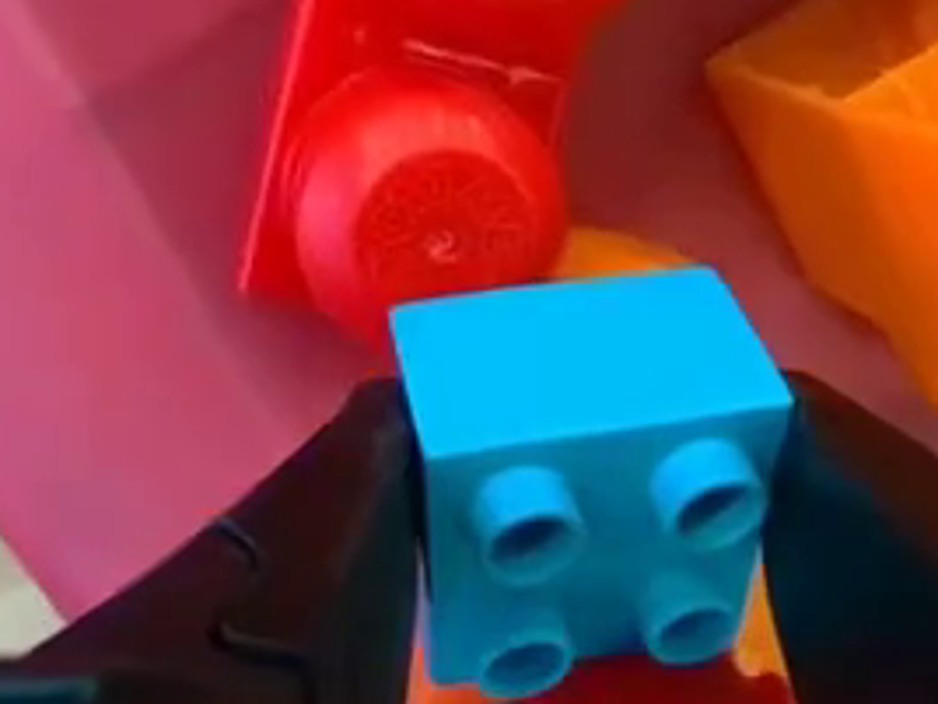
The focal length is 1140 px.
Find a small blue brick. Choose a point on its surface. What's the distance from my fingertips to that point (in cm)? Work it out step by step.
Where the fingertips would meet: at (594, 422), depth ≈ 11.0 cm
Small blue brick: at (600, 394), depth ≈ 9.3 cm
Forward = object depth - fingertip depth = 9.3 - 11.0 = -1.7 cm
Right of the fingertips ≈ -0.1 cm
Down from the fingertips ≈ -0.5 cm
Total distance = √(forward² + right² + down²) = √((-1.7)² + (-0.1)² + (-0.5)²) = 1.8 cm
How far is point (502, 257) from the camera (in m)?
0.11
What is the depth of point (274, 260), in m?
0.12
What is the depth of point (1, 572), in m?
0.15
